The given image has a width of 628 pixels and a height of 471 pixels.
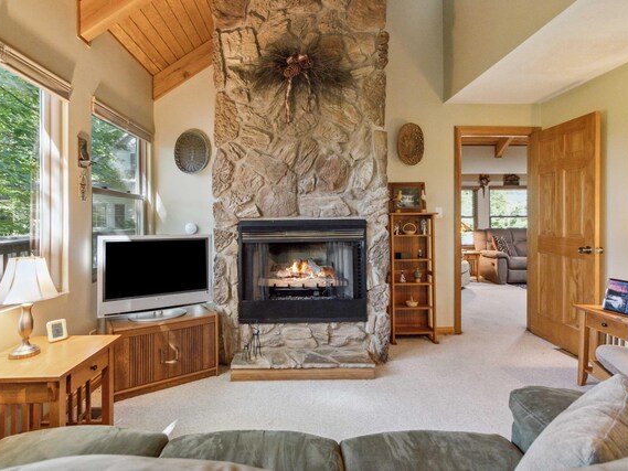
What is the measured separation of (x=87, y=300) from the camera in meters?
2.70

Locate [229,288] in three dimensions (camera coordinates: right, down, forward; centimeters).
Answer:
(-75, 47, 312)

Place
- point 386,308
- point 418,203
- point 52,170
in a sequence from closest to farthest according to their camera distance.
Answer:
point 52,170 < point 386,308 < point 418,203

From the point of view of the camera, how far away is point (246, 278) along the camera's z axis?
10.3 ft

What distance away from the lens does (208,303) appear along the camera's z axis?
3339mm

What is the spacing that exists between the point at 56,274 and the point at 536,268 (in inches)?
174

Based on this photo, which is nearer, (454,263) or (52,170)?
(52,170)

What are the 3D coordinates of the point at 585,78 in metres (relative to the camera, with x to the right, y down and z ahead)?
(2.44, -1.41, 3.27)

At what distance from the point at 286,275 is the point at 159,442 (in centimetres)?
219

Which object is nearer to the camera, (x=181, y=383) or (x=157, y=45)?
(x=181, y=383)

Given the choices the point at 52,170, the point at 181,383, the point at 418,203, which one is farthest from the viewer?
the point at 418,203

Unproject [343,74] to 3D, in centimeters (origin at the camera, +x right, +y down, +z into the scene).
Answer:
(26, -144, 318)

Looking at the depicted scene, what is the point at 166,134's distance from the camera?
12.9ft

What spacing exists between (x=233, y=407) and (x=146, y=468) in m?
1.97

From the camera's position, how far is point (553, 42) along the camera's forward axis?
8.56 feet

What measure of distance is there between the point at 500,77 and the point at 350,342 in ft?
9.03

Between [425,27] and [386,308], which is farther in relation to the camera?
[425,27]

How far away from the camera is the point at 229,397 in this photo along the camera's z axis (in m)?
2.53

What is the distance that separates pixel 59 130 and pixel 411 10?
3.66 metres

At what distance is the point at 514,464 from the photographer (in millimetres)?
1086

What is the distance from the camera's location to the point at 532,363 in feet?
10.5

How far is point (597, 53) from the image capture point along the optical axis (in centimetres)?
277

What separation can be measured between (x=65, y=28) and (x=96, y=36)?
0.41 metres
